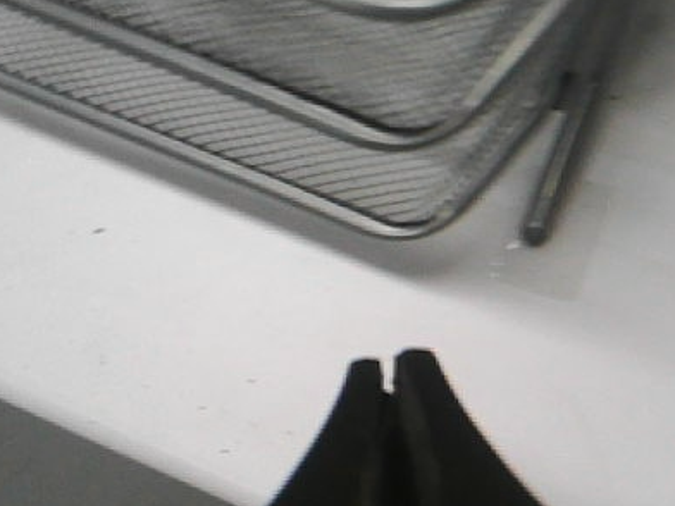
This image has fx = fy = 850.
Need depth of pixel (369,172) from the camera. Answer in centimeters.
It's roughly 25.6 centimeters from the lens.
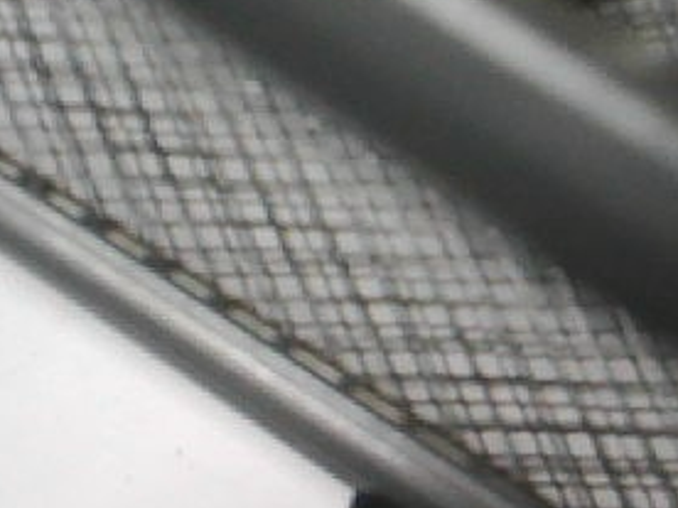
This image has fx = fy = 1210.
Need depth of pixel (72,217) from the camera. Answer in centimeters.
It's roughly 20.4 centimeters from the lens.
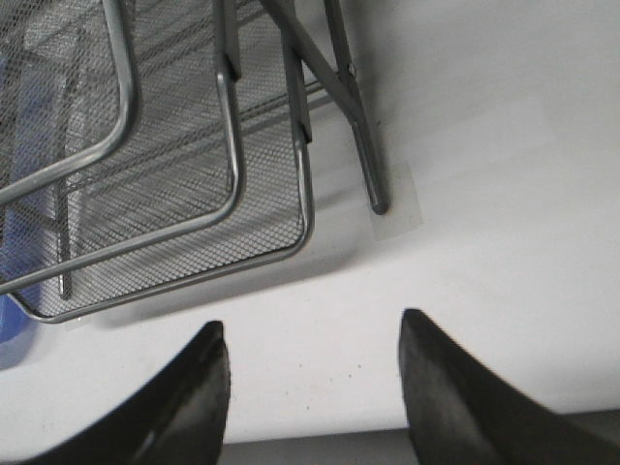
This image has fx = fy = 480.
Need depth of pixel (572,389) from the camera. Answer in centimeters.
It's roughly 21.7 centimeters from the lens.
